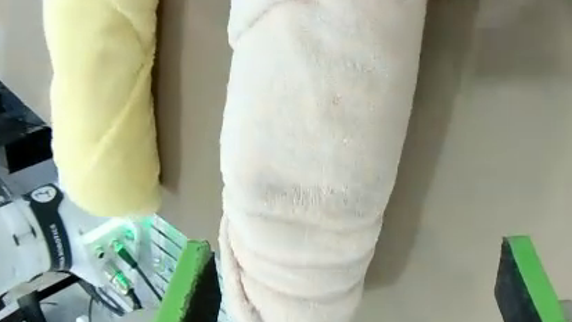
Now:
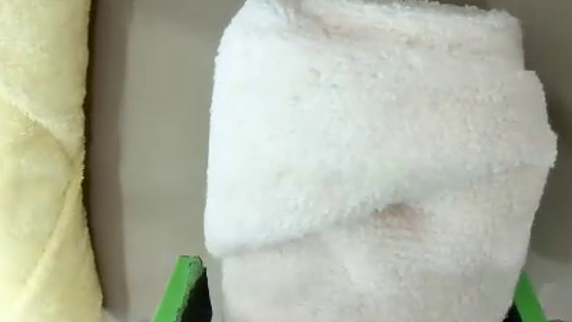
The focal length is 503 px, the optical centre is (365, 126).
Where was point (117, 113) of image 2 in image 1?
[179, 17]
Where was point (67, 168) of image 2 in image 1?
[141, 54]
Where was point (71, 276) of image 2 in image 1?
[135, 141]
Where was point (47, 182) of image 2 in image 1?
[125, 61]
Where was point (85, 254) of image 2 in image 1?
[147, 127]
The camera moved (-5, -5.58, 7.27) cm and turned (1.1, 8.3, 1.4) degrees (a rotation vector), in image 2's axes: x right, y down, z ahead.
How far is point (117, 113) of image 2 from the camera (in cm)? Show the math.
In image 1: (179, 17)
Lens distortion: too large to triangulate
Depth by eye ≈ 21.4 cm
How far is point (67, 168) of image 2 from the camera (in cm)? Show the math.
In image 1: (141, 54)
Lens distortion: too large to triangulate
Depth by eye ≈ 20.0 cm
